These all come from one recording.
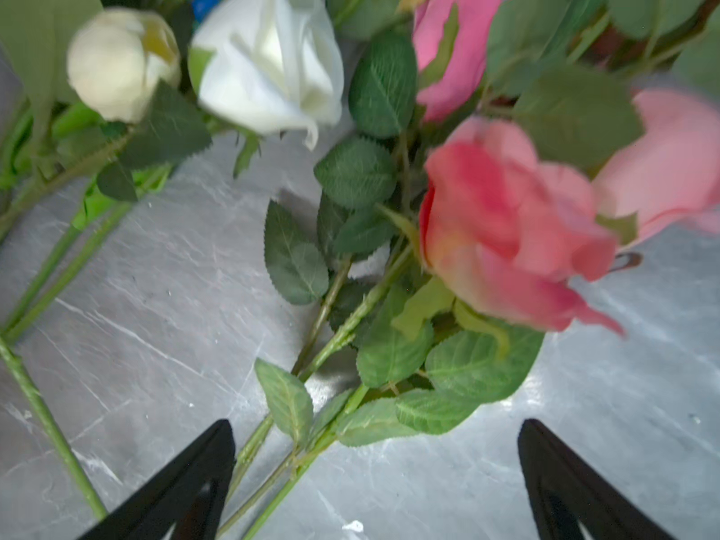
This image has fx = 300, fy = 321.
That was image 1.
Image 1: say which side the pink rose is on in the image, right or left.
Right.
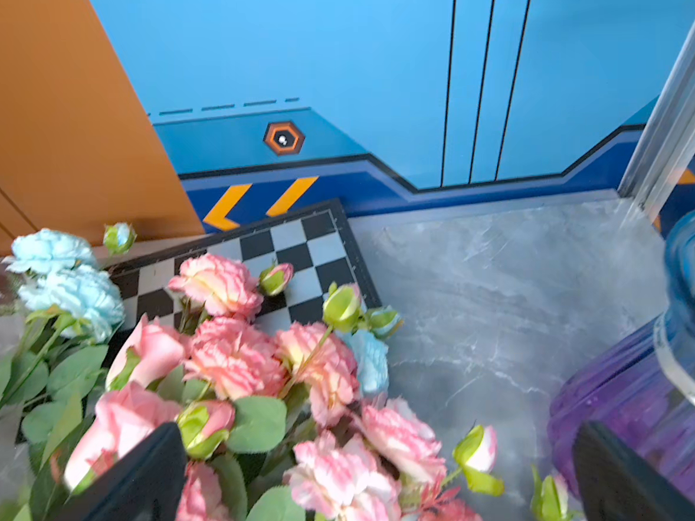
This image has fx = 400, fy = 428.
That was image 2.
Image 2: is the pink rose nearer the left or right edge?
Left.
